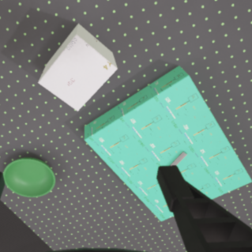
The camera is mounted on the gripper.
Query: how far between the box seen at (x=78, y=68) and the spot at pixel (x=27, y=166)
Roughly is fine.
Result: 24 centimeters.
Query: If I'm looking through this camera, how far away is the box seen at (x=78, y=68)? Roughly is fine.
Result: 27 centimeters.
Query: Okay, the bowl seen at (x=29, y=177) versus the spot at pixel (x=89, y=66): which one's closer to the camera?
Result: The spot at pixel (x=89, y=66).
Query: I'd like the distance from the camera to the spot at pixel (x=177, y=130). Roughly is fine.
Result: 37 centimeters.
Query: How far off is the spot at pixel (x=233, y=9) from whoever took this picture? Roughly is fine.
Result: 32 centimeters.
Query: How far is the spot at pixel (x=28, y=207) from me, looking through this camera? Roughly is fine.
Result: 47 centimeters.
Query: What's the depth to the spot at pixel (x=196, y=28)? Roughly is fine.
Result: 33 centimeters.
